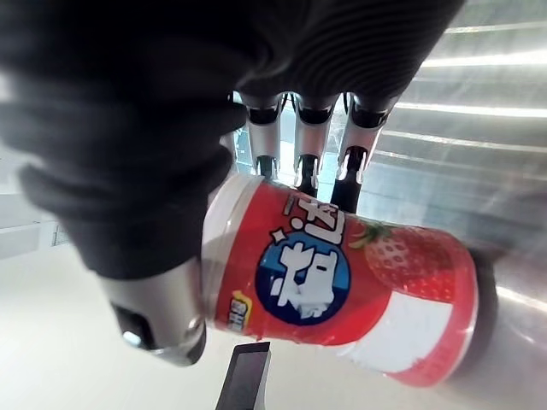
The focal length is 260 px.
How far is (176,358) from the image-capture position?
0.264ft

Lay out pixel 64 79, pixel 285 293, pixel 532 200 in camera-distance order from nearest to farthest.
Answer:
pixel 64 79 → pixel 285 293 → pixel 532 200

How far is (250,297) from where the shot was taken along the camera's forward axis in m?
0.094

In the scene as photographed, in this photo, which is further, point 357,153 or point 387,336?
point 357,153

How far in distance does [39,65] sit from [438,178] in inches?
7.76

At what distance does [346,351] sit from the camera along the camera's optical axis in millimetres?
102

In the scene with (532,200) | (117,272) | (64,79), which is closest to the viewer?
(64,79)

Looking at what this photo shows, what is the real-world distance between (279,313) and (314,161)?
92 mm

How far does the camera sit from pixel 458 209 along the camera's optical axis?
162 mm

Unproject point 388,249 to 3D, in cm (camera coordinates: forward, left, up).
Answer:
(10.6, -5.0, -1.4)

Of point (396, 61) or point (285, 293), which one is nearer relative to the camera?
point (396, 61)

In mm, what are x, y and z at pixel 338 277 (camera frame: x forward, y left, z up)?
(96, -27, -23)

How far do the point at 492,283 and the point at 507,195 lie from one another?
5.3 cm

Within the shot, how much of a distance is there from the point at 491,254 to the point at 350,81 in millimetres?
146

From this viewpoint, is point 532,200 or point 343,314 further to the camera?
point 532,200

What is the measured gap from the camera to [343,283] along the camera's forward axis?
9.6 cm

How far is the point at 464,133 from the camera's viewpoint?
0.503 feet

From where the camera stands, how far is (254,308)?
94mm

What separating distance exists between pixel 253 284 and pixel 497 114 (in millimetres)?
160

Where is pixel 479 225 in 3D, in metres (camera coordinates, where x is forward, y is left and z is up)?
(0.155, -0.128, -0.006)

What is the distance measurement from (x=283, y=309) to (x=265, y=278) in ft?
0.043

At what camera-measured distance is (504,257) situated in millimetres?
147

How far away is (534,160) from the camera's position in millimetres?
130
